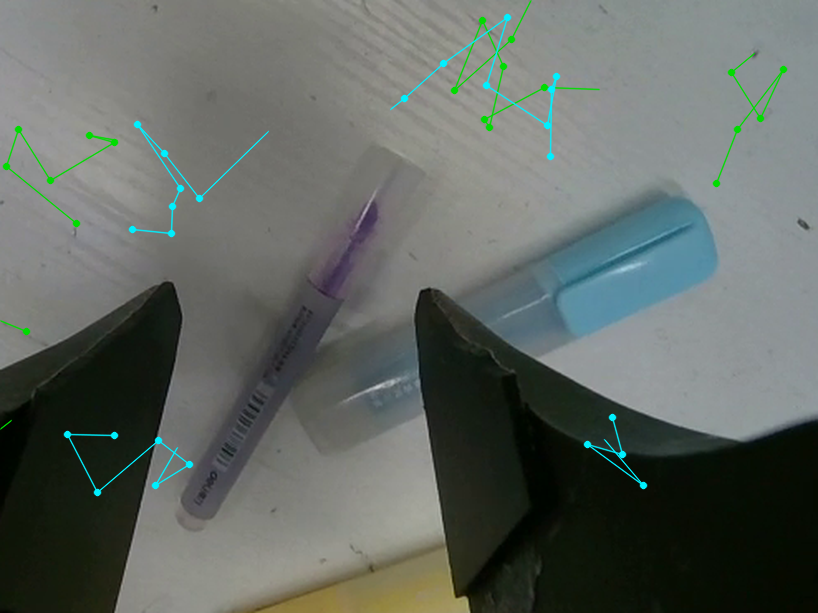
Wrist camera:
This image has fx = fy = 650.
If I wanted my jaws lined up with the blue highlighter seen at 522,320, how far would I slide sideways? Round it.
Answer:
Right: 6 cm
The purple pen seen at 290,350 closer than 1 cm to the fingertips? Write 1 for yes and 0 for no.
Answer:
0
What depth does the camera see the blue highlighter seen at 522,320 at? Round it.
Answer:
Roughly 17 cm
